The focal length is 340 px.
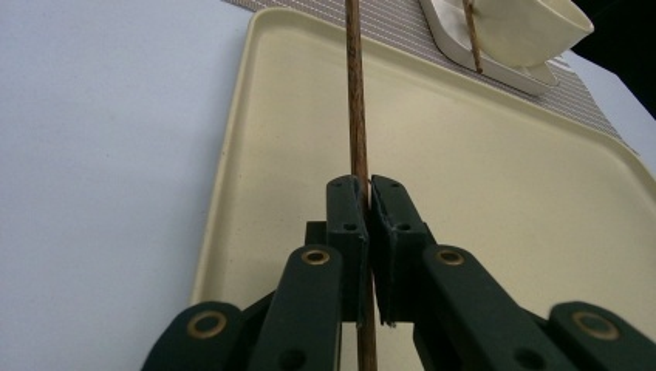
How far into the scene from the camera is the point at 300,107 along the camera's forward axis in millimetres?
186

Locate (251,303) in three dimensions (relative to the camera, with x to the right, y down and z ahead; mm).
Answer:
(-27, 41, 117)

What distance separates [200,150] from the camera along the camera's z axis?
0.478 ft

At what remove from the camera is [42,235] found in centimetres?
10.4

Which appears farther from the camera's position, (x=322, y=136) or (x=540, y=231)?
(x=540, y=231)

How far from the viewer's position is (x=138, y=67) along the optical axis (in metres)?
0.158

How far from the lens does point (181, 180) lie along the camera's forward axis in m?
0.134

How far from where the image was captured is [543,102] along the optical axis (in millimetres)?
347

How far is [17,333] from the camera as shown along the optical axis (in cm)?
8.9

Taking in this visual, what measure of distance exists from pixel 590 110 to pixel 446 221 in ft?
1.131

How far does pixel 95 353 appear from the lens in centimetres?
9.3

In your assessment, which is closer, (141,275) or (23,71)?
(141,275)

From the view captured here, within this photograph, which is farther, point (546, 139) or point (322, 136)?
point (546, 139)

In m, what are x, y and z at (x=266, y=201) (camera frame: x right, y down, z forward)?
(-0.026, 0.007, 0.143)

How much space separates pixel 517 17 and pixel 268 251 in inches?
12.33

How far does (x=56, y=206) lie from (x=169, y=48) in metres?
0.101

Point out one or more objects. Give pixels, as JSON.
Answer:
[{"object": "stick", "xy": [356, 99]}]

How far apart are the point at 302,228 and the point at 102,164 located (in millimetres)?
80
